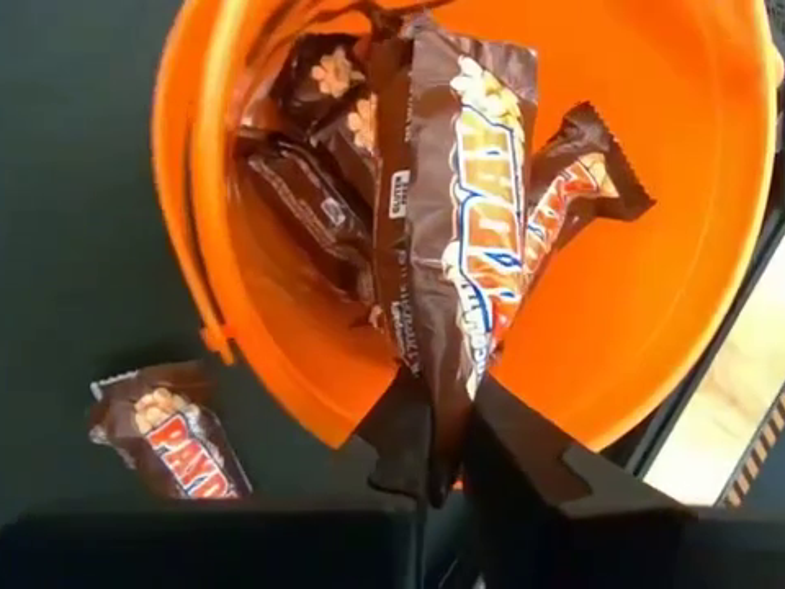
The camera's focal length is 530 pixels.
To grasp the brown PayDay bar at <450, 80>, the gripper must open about 2.8 cm.
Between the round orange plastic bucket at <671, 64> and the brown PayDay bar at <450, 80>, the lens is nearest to the brown PayDay bar.
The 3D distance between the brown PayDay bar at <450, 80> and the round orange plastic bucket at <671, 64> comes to 8.4 cm.
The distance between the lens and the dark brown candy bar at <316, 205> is 17.8 cm.
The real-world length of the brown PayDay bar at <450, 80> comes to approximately 7.6 cm.
